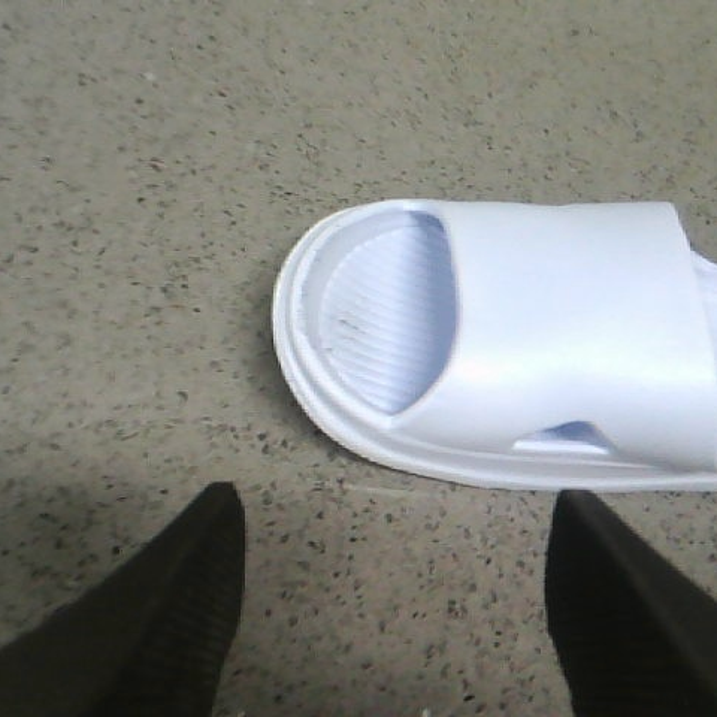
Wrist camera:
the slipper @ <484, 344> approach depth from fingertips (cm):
9.5
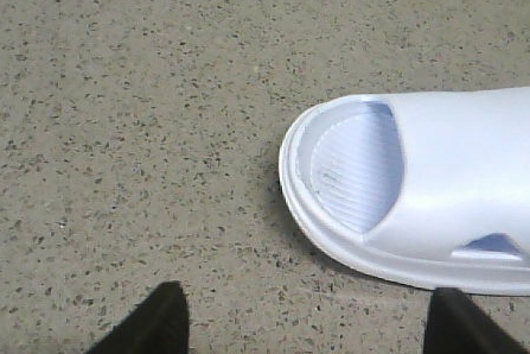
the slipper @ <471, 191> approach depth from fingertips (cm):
11.9
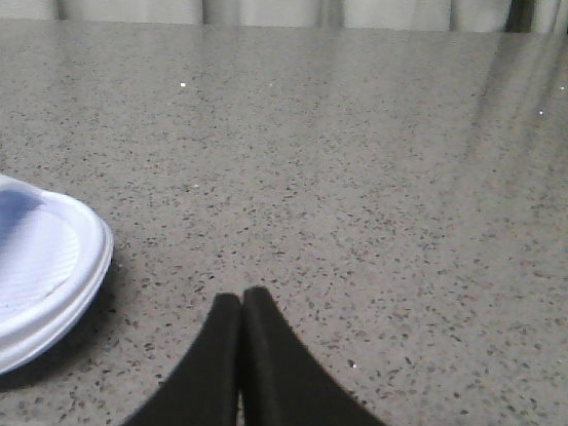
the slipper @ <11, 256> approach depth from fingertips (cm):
7.7
